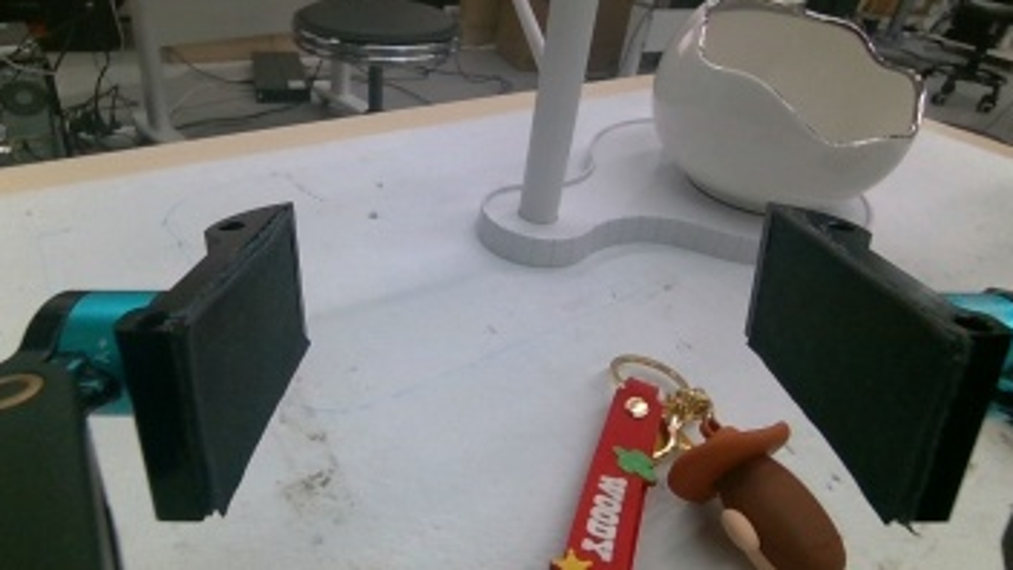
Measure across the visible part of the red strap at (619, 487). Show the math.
Physical span ≈ 1.7 cm
Opposite edges: (587, 475), (644, 496)
Apparent span = √((644 - 587)² + (496 - 475)²) = 61 px
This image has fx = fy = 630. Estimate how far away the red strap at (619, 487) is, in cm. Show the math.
Depth = focal length · physical span / apparent span = 630 · 1.7 / 61 = 17.6 cm
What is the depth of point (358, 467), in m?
0.196
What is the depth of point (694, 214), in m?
0.333
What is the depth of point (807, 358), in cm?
9.0
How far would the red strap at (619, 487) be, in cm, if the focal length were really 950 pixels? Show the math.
Depth = focal length · physical span / apparent span = 950 · 1.7 / 61 = 26.5 cm
